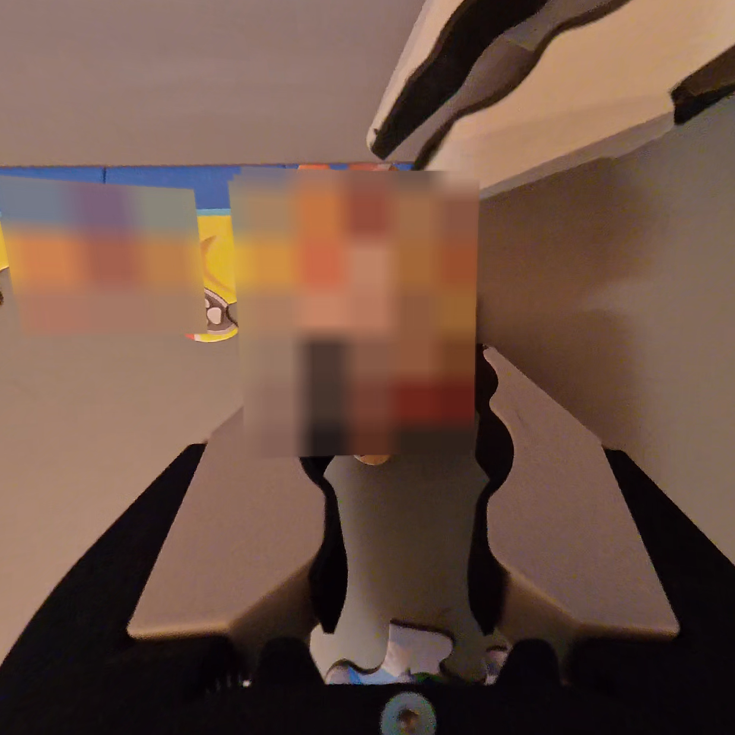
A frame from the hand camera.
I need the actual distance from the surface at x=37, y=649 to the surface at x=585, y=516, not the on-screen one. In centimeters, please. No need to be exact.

8 cm or so.

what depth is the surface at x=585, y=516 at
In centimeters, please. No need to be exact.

Estimated at 7 cm.

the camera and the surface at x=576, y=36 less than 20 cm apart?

Yes

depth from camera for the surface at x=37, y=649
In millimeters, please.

The surface at x=37, y=649 sits about 63 mm away.

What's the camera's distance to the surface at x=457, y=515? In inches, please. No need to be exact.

Close to 6 in.

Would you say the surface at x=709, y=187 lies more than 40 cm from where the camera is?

No

